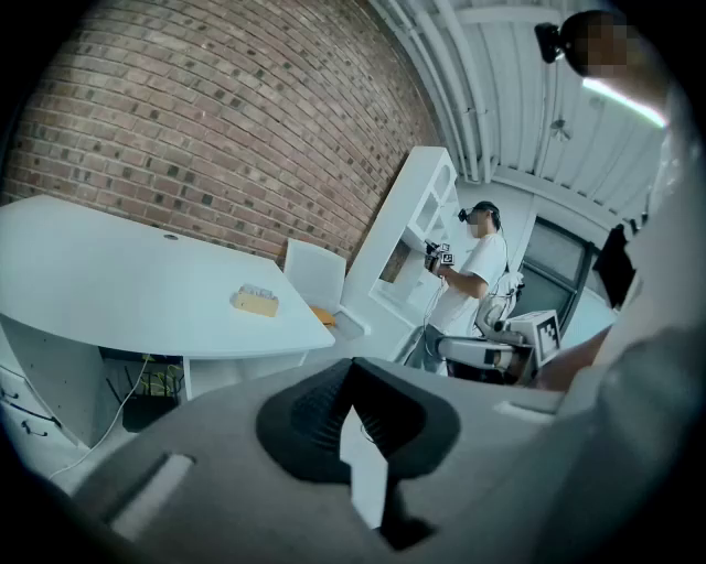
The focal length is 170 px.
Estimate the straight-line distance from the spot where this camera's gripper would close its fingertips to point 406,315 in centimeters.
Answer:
99.5

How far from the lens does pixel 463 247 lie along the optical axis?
5.517 feet

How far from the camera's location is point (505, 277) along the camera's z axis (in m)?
0.71

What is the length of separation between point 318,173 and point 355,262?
2.053 ft

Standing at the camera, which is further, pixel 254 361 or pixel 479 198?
pixel 479 198

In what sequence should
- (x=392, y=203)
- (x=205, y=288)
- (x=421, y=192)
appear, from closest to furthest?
1. (x=205, y=288)
2. (x=421, y=192)
3. (x=392, y=203)

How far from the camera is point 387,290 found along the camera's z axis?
1.65 m

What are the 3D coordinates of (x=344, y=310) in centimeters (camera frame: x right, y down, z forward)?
(-4.7, 21.1, 113.2)

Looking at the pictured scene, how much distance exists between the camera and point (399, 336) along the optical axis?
2.993 ft

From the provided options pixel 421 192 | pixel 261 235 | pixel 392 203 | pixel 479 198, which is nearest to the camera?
pixel 261 235

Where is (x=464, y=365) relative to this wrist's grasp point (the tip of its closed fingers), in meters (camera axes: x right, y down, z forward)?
(0.153, 0.069, 0.085)

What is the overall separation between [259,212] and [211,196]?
8.99 inches

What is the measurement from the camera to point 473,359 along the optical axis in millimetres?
167

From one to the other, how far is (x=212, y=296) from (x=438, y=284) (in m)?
1.74

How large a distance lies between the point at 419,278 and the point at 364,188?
103.1cm

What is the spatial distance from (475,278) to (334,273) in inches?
31.66

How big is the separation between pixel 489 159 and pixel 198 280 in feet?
7.91

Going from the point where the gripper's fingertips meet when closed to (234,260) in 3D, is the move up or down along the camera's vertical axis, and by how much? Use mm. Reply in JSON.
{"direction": "up", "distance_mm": 129}

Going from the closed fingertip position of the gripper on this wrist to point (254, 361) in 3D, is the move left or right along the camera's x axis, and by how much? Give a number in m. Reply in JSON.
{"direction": "left", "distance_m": 0.256}

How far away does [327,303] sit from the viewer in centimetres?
107.5

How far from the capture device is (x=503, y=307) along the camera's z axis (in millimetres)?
693

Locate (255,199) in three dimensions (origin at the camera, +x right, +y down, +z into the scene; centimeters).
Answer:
(-44.0, -36.6, 66.1)

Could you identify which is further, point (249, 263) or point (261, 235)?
point (261, 235)

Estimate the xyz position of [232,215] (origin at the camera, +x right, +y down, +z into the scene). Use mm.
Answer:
(-531, -287, 625)

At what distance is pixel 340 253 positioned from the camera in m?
1.18

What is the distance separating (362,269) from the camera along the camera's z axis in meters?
1.14

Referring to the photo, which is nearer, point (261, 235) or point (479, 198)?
point (261, 235)
